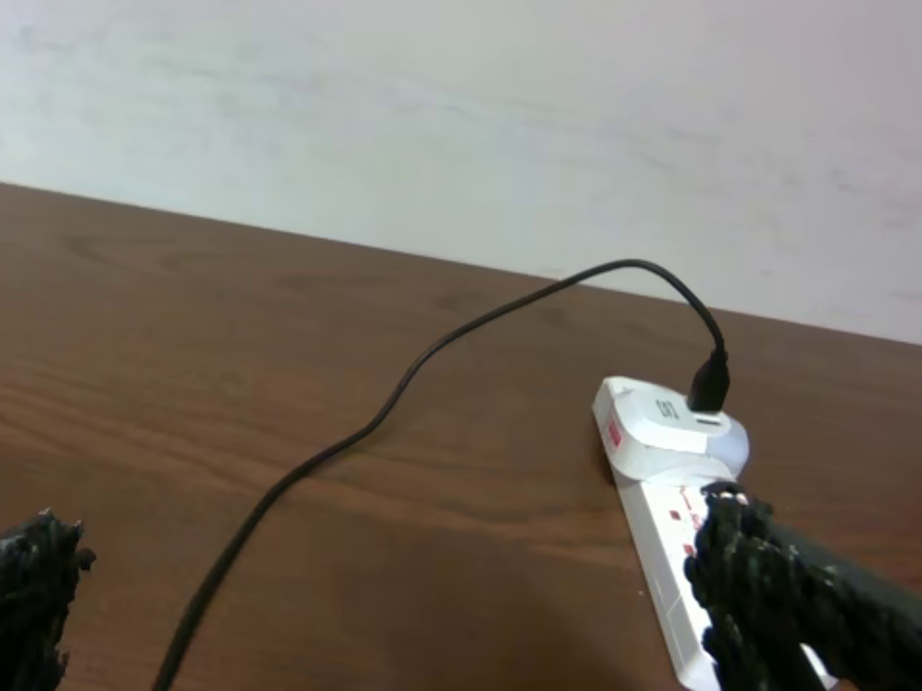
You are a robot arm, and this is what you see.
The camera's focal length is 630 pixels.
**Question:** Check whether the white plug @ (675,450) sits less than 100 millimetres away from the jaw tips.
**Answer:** no

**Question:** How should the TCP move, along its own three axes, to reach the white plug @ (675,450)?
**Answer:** 154 millimetres to the right, 109 millimetres down and 193 millimetres forward

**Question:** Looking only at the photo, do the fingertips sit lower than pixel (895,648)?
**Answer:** no

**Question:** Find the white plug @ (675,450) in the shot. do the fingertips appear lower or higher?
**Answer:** lower

